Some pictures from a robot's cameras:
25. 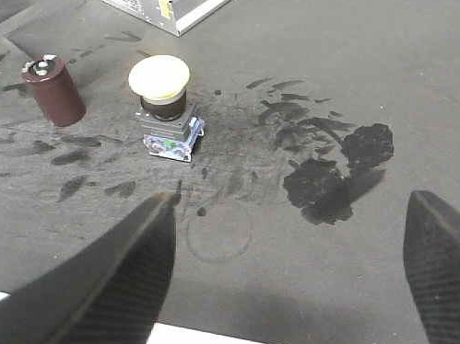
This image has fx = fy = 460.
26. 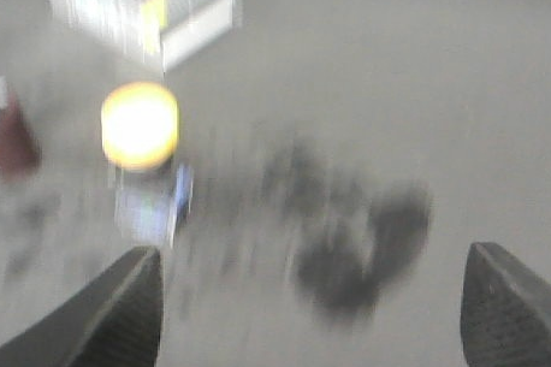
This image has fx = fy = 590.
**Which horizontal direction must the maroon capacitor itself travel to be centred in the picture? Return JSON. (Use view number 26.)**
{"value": "right"}

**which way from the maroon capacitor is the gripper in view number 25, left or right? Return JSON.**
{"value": "right"}

